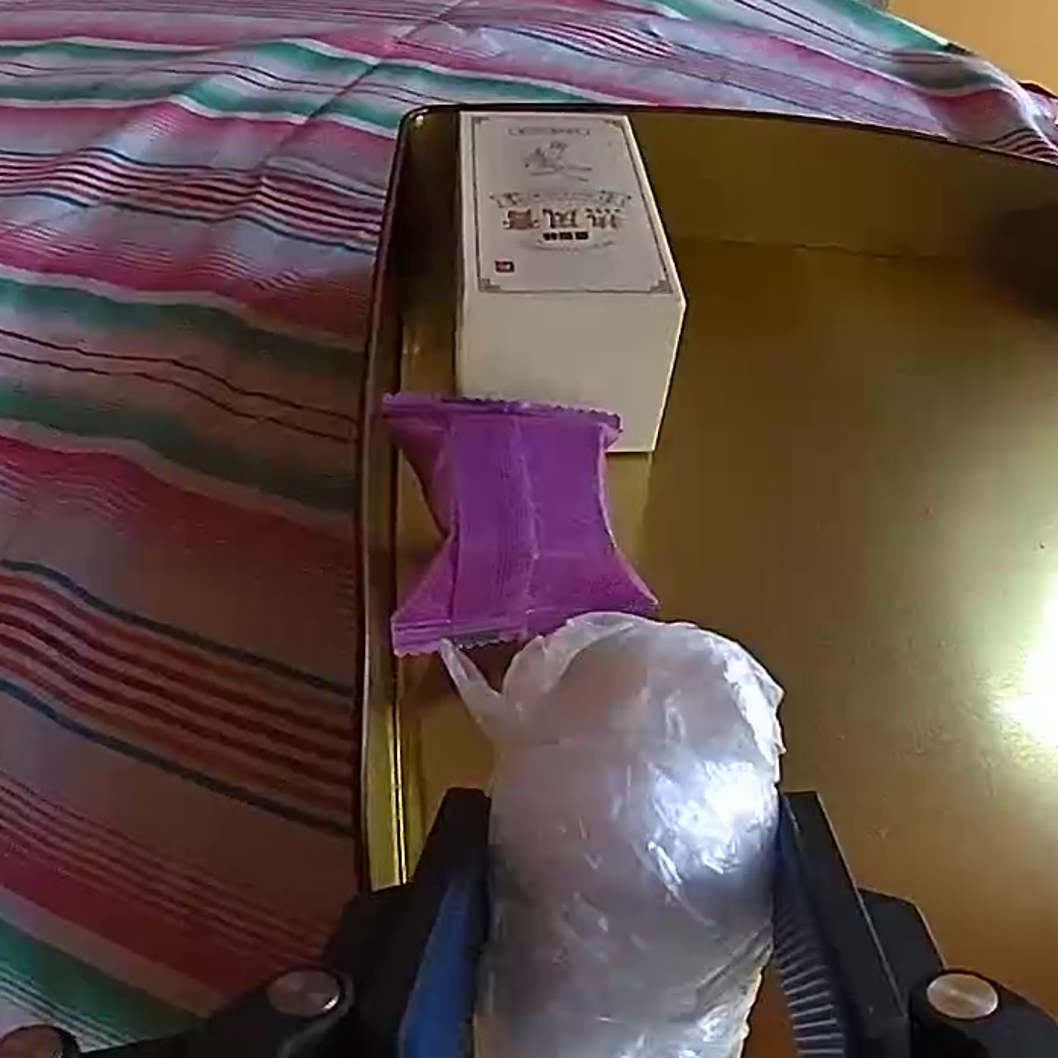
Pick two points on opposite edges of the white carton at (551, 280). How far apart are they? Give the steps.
True span ≈ 5.1 cm
Endpoints: (459, 279), (679, 282)
Span in the image = √((679 - 459)² + (282 - 279)²) = 220 px
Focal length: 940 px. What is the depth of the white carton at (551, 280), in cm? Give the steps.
Depth = focal length × true span / span in the image = 940 × 5.1 / 220 = 21.8 cm
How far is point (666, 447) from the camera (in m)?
0.25
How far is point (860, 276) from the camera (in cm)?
31.1
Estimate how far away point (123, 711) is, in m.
0.18
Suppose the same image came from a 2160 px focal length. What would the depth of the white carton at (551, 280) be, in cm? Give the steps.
Depth = focal length × true span / span in the image = 2160 × 5.1 / 220 = 50.1 cm
